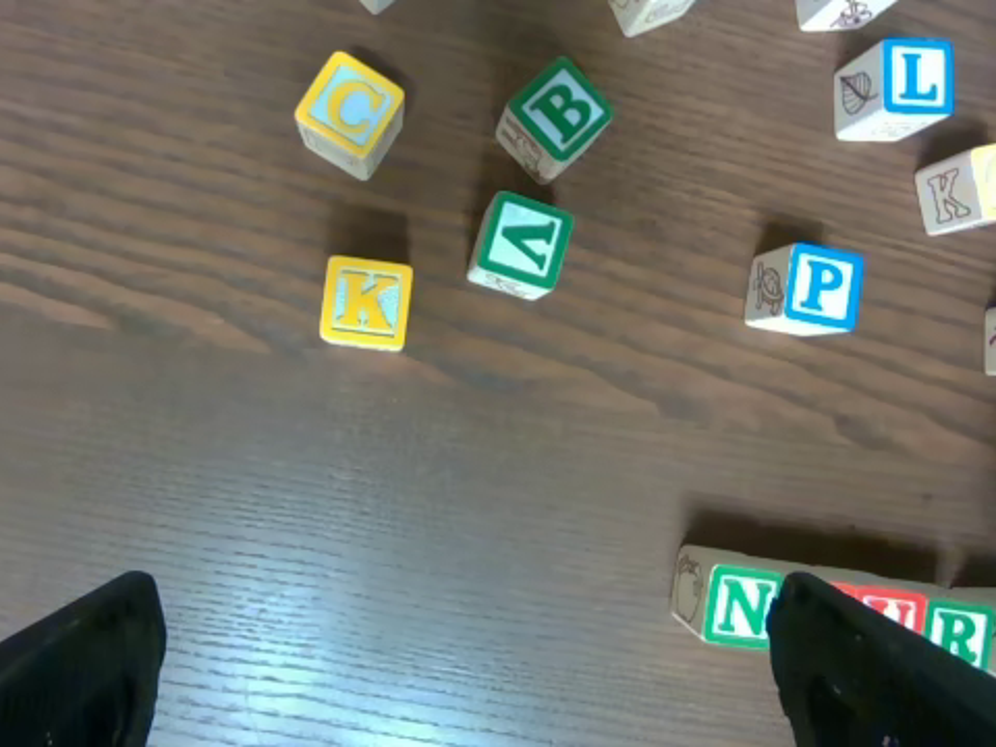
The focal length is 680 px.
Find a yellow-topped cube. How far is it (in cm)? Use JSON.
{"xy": [366, 289], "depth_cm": 24.0}
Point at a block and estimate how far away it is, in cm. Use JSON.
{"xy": [353, 106], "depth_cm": 24.1}
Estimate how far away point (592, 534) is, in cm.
27.9
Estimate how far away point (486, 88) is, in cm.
27.6
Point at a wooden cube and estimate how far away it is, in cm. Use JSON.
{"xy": [984, 187], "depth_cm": 26.7}
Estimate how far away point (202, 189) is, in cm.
26.3
